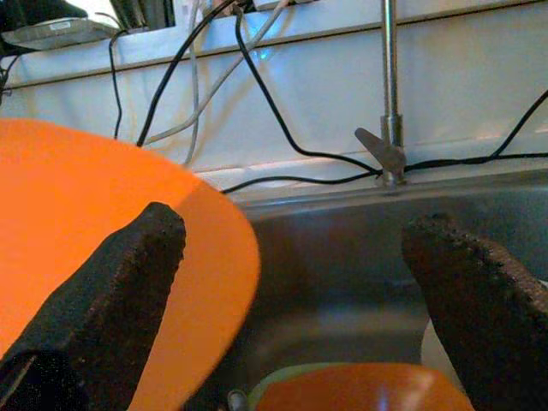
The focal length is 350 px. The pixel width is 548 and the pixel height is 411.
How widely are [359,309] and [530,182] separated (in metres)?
0.256

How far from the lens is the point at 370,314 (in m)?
0.443

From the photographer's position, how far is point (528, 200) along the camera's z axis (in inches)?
15.74

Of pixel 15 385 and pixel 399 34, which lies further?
pixel 399 34

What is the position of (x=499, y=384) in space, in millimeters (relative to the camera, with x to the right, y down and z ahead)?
(44, 35, 67)

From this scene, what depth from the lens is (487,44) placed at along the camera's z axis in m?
0.449

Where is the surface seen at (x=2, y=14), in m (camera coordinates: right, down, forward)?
(-0.401, -0.277, 0.508)

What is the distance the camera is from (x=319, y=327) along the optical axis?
44.0cm

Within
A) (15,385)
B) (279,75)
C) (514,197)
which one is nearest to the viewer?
(15,385)

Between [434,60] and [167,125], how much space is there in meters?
0.387

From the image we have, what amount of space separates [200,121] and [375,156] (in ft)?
0.839

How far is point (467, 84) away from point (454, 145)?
8.4 cm

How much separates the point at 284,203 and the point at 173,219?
36.5cm

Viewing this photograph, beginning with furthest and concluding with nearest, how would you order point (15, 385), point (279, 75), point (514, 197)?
1. point (279, 75)
2. point (514, 197)
3. point (15, 385)

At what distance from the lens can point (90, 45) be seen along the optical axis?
0.477 m

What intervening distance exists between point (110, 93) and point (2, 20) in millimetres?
191

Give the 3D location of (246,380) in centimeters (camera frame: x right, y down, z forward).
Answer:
(-3.1, 19.8, 37.9)

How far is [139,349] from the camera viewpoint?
0.072 m

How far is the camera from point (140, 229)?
8.0 centimetres

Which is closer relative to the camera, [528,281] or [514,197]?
[528,281]

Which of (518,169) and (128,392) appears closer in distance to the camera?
(128,392)

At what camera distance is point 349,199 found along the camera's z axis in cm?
44.1

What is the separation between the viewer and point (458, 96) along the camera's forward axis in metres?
0.475
